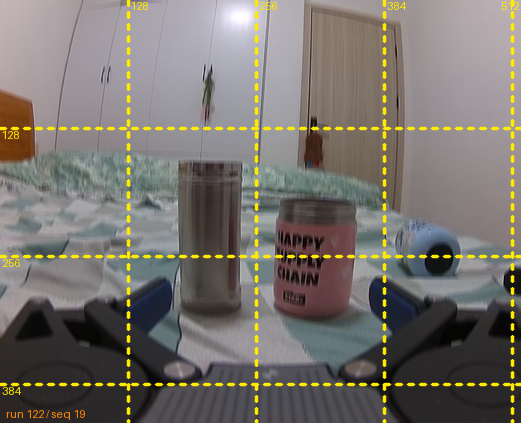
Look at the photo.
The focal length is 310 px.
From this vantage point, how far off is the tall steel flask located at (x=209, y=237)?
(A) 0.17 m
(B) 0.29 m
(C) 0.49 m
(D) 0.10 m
B
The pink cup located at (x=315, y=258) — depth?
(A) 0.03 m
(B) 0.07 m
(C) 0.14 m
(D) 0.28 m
D
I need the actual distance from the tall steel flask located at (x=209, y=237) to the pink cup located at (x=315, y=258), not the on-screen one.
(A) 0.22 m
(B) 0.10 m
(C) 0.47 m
B
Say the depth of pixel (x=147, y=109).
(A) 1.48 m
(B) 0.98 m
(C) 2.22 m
C
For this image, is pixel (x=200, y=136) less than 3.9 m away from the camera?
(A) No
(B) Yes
B
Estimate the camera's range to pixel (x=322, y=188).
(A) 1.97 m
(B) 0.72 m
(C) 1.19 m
C
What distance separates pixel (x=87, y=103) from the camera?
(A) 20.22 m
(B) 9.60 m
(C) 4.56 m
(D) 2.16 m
D
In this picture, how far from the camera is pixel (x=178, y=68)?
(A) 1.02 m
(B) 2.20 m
B
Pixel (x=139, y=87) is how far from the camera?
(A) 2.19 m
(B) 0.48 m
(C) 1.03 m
A
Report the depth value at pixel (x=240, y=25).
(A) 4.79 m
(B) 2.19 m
B
